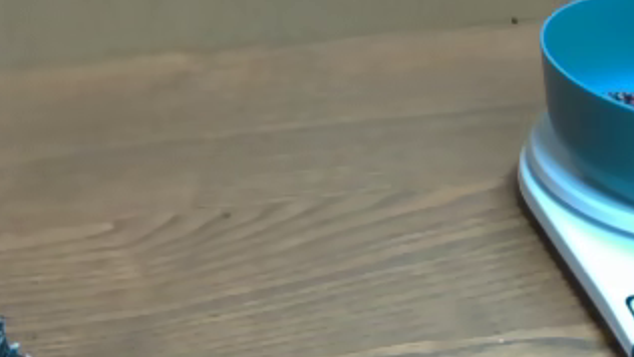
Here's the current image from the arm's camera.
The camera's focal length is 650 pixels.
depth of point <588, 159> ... 31.4 cm
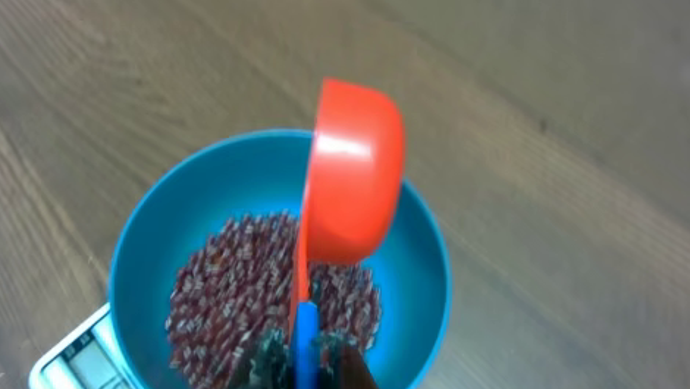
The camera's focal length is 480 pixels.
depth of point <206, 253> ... 29.2 cm
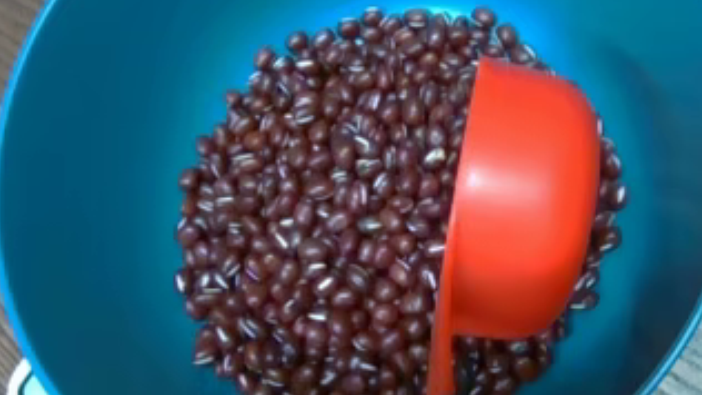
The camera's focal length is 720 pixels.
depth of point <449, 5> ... 22.3 cm
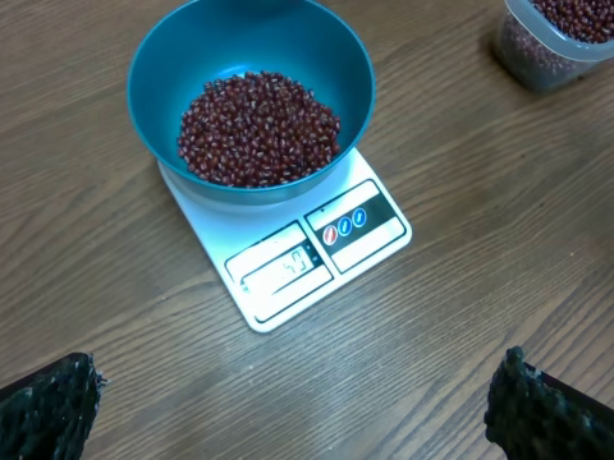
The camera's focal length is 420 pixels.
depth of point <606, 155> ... 39.9 cm
